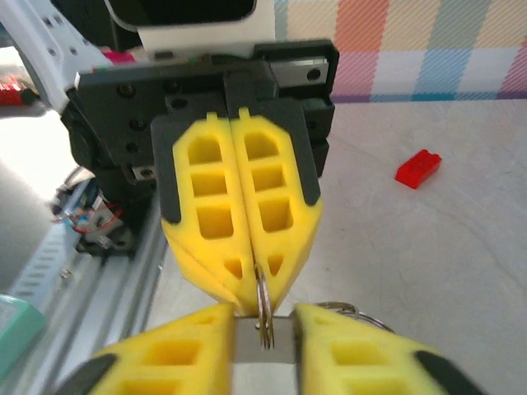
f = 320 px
What's the straight-line gap from fingertip to the red brick in metres? Reply in plain English.
Answer:
approx 0.397 m
